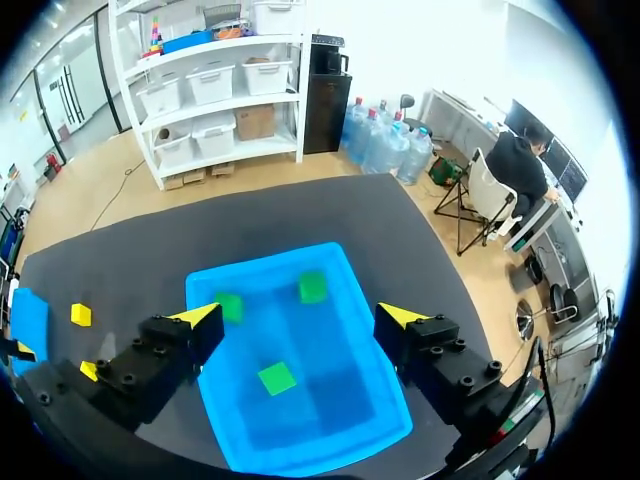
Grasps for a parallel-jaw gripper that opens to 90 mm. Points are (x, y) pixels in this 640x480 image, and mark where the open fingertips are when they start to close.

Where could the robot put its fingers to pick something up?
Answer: [[257, 386], [298, 367]]

